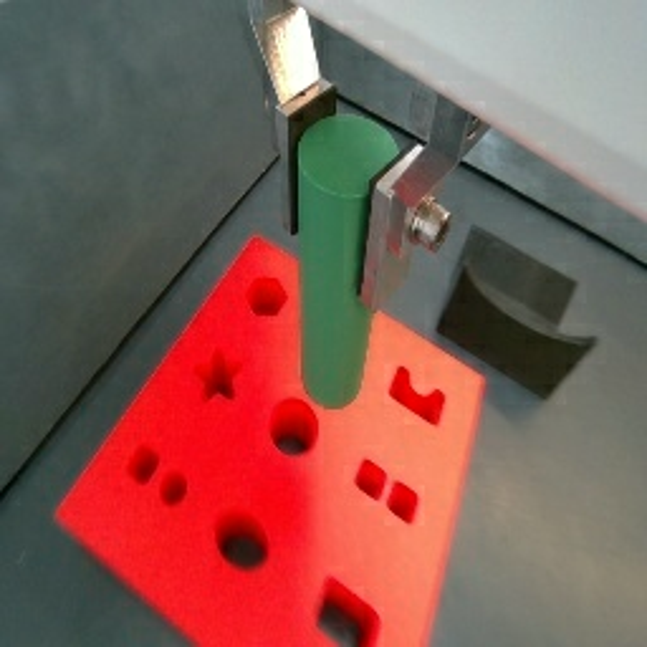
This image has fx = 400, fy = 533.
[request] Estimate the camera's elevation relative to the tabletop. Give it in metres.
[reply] 0.317
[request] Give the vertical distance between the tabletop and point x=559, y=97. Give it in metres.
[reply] 0.289
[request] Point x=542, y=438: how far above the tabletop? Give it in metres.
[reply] 0.000
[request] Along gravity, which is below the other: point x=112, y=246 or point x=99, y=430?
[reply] point x=99, y=430
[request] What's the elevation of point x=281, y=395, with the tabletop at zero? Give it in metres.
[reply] 0.050
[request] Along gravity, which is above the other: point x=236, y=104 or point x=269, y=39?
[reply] point x=269, y=39
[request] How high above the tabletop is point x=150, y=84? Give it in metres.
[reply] 0.101
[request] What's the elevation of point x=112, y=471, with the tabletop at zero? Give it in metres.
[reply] 0.050
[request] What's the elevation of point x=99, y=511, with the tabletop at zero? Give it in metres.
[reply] 0.050
